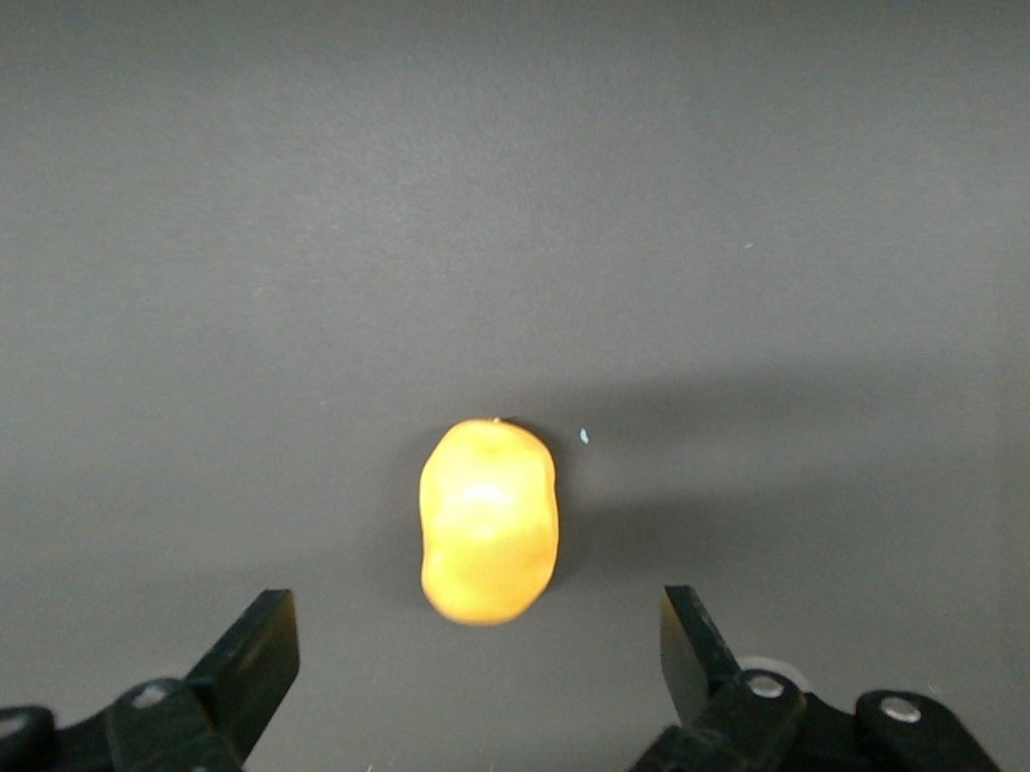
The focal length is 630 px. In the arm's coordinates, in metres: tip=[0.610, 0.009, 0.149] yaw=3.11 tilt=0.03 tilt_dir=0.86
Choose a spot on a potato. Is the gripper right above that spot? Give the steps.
Potato: pixel (486, 518)
Going straight down, the gripper lands at: (499, 515)
Offset right in the picture ~ -0.006 m
Offset up in the picture ~ -0.001 m
Picture right, in the arm's axes = (cos(yaw), sin(yaw)) = (cos(3.11), sin(3.11)) = (-1.000, 0.032)
Picture up, in the arm's axes = (-sin(yaw), cos(yaw)) = (-0.032, -1.000)
Move = offset right * picture right + offset up * picture up = -0.006 * (-1.000, 0.032) + (-0.001) * (-0.032, -1.000) = (0.006, 0.001) m
New position = tip + move = (0.610, 0.009) + (0.006, 0.001) = (0.616, 0.010) m
Distance to move = sqrt(0.006**2 + 0.001**2) = 0.006 m
Lined up (within 0.02 m)? 0.006 < 0.02, so yes
